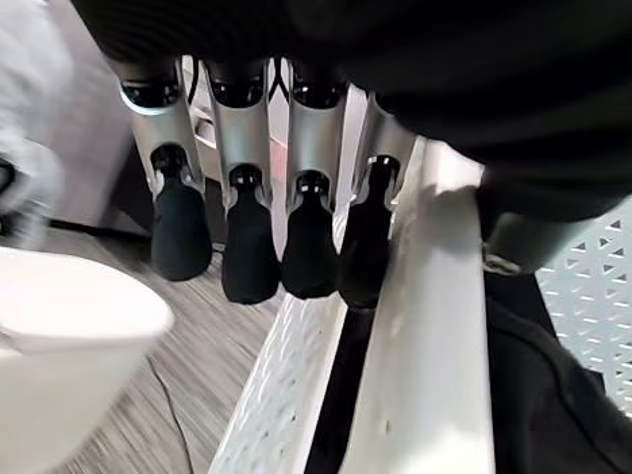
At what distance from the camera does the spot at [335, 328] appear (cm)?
12.7
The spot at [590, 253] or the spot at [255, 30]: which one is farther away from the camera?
spot at [590, 253]
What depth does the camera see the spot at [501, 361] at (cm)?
10.8
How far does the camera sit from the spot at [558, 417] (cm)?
10.2
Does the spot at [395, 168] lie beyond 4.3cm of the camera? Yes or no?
Yes
